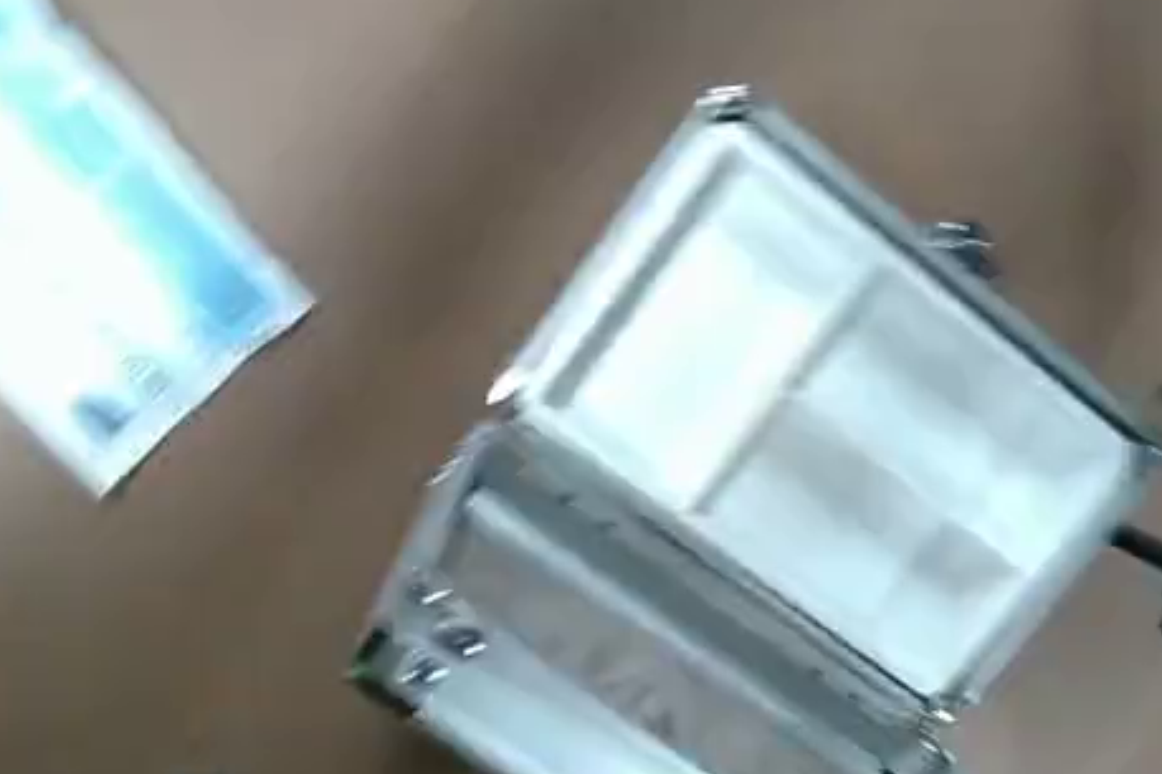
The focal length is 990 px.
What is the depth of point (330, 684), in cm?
53.5
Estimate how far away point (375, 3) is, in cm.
47.3
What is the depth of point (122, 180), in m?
0.469
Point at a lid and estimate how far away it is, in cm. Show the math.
Location: (818, 400)
Edges: (605, 234), (1063, 585)
Apparent size = sqrt((1063 - 605)^2 + (585 - 234)^2) = 577 px
Physical size: about 25.3 cm
Distance from the camera = focal length * physical size / apparent size = 990 * 25.3 / 577 = 43.4 cm
